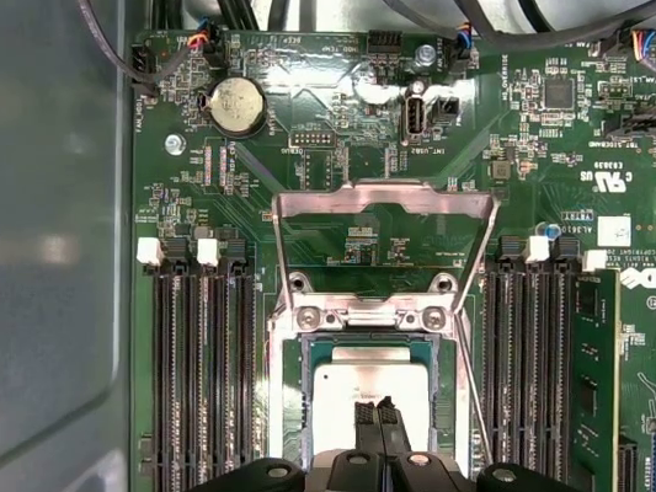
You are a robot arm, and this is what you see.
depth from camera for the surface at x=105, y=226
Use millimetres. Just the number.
171
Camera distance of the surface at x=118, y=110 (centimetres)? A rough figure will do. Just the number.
18
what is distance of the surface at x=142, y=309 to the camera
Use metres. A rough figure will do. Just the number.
0.18
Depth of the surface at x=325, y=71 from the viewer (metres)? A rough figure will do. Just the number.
0.19
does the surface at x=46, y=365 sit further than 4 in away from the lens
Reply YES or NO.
YES
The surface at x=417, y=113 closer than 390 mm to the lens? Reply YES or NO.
YES
